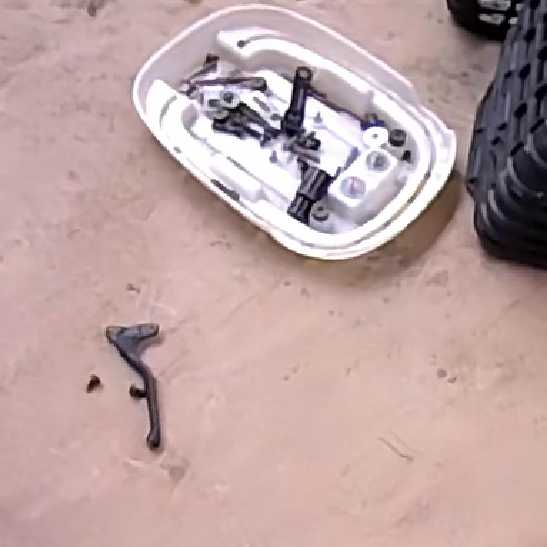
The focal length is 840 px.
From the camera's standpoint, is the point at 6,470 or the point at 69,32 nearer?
the point at 6,470

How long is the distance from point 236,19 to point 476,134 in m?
0.338

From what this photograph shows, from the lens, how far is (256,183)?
3.166 feet

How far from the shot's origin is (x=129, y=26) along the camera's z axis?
1138 millimetres

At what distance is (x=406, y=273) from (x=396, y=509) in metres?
0.267

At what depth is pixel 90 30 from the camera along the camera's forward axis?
44.68 inches

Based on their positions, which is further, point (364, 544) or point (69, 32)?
point (69, 32)

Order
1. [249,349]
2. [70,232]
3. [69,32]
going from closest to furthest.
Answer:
[249,349] → [70,232] → [69,32]

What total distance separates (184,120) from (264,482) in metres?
0.451

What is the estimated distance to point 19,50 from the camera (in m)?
1.127

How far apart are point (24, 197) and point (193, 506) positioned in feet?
1.391

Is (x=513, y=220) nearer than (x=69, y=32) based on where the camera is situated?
Yes

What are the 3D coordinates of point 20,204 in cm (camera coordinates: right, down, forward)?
(-29.1, -7.9, 98.1)

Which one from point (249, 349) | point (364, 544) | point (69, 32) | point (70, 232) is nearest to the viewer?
point (364, 544)

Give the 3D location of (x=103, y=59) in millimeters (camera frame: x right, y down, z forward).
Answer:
(-222, -279, 1114)

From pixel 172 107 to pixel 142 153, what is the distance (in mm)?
66

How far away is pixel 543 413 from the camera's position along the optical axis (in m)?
0.844

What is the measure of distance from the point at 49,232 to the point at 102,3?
1.253 feet

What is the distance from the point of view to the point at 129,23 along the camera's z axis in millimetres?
1143

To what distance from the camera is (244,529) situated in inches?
30.41

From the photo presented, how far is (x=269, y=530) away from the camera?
772mm

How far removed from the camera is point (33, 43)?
113.3 centimetres

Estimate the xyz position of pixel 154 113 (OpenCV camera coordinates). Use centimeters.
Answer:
(-14.0, -18.9, 100.7)
